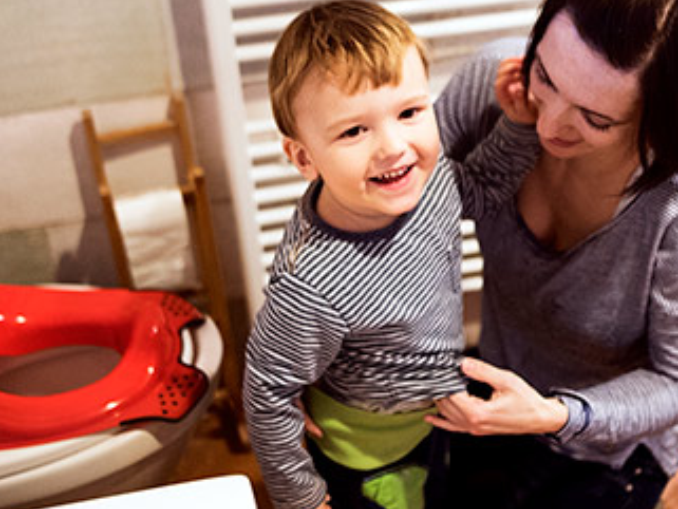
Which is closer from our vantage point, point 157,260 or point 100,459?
point 100,459

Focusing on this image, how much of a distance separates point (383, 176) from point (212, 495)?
32 cm

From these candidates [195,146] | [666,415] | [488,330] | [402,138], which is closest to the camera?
[402,138]

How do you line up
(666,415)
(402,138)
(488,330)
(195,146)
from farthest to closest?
(195,146), (488,330), (666,415), (402,138)

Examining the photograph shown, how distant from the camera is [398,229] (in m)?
1.08

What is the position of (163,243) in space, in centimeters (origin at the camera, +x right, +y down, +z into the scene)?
(-26, -2, 174)

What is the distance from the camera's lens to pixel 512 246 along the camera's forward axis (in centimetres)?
128

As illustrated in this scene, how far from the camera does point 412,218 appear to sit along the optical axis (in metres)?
1.09

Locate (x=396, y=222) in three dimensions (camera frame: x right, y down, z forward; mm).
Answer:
(55, -30, 1078)

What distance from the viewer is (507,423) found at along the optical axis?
1.14 m

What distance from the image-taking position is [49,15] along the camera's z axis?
5.16ft

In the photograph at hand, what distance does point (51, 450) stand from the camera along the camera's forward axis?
4.58ft

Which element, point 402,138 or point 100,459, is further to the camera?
point 100,459

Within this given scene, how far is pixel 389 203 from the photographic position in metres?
1.00

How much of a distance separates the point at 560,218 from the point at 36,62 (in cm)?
79

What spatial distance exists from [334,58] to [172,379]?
649mm

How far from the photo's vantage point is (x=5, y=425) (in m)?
1.40

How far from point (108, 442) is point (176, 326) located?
0.66ft

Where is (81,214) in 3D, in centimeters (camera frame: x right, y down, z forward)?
(-39, -6, 179)

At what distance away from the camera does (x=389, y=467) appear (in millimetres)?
1244

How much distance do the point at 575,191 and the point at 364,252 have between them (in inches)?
11.6

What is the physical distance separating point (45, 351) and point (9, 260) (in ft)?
0.95

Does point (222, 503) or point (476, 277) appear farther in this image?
point (476, 277)
